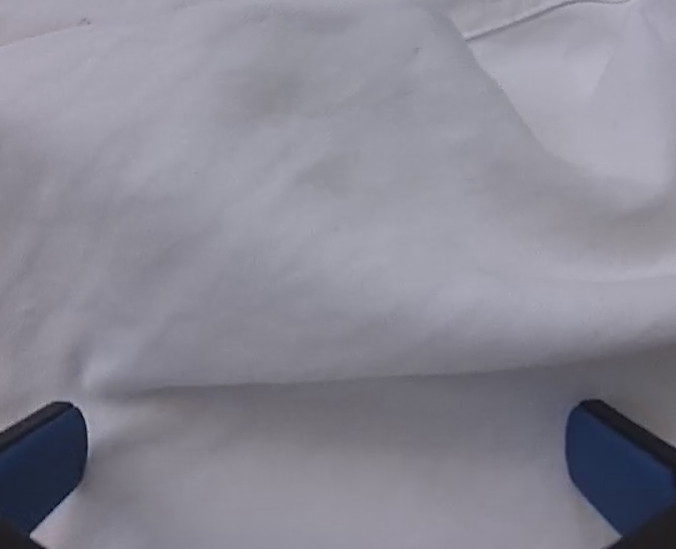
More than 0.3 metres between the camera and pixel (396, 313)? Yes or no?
No

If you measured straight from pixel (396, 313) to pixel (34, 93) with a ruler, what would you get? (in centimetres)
8.3 centimetres

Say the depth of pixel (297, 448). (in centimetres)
Somewhere near 14.7 centimetres.

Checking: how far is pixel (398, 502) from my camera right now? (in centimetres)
About 14.3 centimetres from the camera.

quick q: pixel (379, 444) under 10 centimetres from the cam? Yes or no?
No

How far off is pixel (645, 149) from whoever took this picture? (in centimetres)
Roughly 15.7 centimetres.

